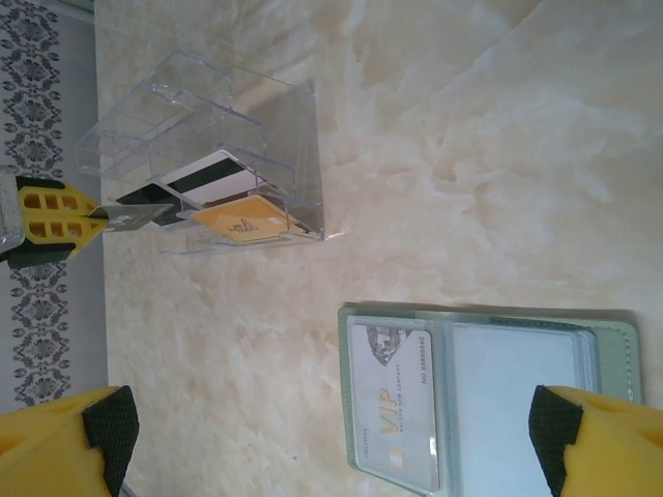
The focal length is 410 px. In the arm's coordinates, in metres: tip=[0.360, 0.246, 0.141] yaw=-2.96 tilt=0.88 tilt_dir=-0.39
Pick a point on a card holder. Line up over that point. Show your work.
Card holder: at (622, 351)
Where the gripper would land: (532, 328)
Offset right in the image ≈ 0.034 m
Offset up in the image ≈ -0.005 m
Image right, in the arm's axes = (cos(yaw), sin(yaw)) = (cos(-2.96), sin(-2.96)) = (-0.984, -0.181)
Image up, in the arm's axes = (-sin(yaw), cos(yaw)) = (0.181, -0.984)
Move = offset right × image right + offset up × image up = 0.034 × (-0.984, -0.181) + (-0.005) × (0.181, -0.984) = (-0.034, -0.001) m
Goal = tip + move = (0.360, 0.246) + (-0.034, -0.001) = (0.326, 0.245) m
Length of the move = √((-0.034)² + (-0.001)²) = 0.034 m
Lined up before moving (within 0.02 m)? 0.034 ≥ 0.02, so no
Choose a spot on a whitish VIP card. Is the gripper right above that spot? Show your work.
Whitish VIP card: at (394, 404)
Where the gripper would land: (532, 328)
Offset right in the image ≈ -0.073 m
Offset up in the image ≈ -0.053 m
Image right, in the arm's axes = (cos(yaw), sin(yaw)) = (cos(-2.96), sin(-2.96)) = (-0.984, -0.181)
Image up, in the arm's axes = (-sin(yaw), cos(yaw)) = (0.181, -0.984)
Move = offset right × image right + offset up × image up = -0.073 × (-0.984, -0.181) + (-0.053) × (0.181, -0.984) = (0.062, 0.065) m
Goal = tip + move = (0.360, 0.246) + (0.062, 0.065) = (0.422, 0.311) m
Length of the move = √(0.062² + 0.065²) = 0.090 m
Lined up (within 0.02 m)? 0.090 ≥ 0.02, so no
